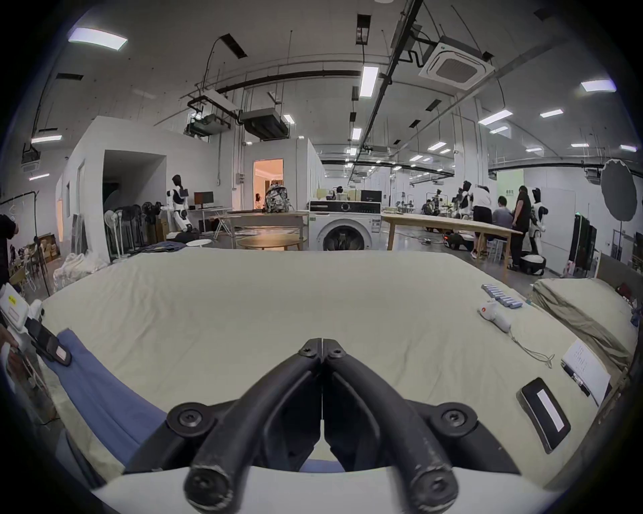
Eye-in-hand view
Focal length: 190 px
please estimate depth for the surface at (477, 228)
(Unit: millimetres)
That's 1403 mm.
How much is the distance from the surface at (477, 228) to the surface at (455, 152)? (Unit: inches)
approx 236.3 in
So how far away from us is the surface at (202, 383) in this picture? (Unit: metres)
I'd estimate 0.236 m.
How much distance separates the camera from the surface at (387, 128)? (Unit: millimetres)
I'd estimate 7448 mm.
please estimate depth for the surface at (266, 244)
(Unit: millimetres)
It's roughly 1831 mm from the lens.
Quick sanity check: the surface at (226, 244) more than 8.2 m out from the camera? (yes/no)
no
